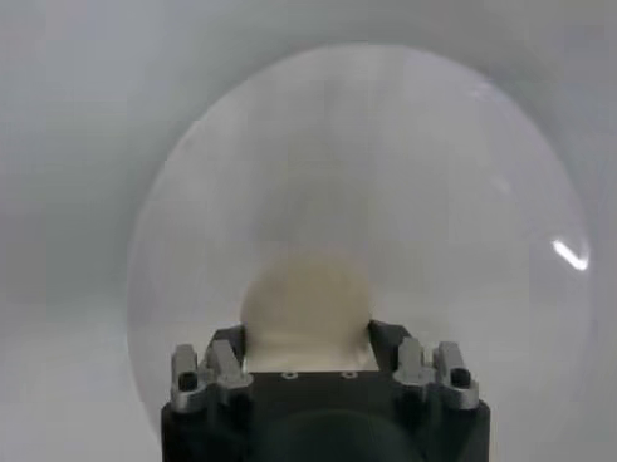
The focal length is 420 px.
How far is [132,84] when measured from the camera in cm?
24.2

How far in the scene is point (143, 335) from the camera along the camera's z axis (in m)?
0.235

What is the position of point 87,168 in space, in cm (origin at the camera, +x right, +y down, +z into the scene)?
(-13.0, -3.6, 23.7)

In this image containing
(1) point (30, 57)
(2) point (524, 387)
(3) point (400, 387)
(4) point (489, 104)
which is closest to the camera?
(3) point (400, 387)

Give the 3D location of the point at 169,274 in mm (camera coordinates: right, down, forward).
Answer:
(-82, 26, 240)

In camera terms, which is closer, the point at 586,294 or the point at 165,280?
the point at 165,280

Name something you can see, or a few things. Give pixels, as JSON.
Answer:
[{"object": "baozi", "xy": [304, 310]}]

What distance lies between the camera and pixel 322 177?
26.7 centimetres

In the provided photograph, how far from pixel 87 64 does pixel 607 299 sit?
406 millimetres

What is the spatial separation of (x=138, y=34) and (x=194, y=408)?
215mm

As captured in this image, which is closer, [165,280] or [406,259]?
[165,280]

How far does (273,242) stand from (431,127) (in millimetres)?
130

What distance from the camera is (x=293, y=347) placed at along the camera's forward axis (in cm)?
22.9

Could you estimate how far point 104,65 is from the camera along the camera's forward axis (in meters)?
0.238

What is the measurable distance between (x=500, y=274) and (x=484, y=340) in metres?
0.050

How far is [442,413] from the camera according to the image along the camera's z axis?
5.70 inches

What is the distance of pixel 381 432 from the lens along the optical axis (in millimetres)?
127

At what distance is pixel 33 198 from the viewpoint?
23.0cm
